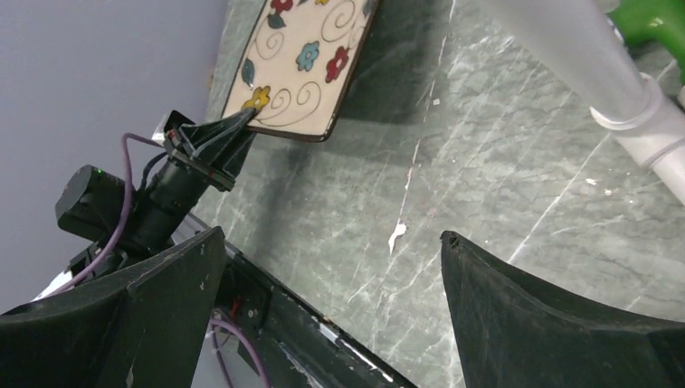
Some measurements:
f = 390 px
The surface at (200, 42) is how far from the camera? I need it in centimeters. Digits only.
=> 76.8
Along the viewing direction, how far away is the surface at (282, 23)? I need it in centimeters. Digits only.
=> 46.2
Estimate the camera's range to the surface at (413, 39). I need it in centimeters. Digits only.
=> 39.1
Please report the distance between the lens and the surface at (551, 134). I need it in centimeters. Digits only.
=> 28.8
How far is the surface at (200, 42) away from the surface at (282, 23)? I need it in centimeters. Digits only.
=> 38.3
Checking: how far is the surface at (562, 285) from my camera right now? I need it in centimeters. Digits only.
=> 27.5
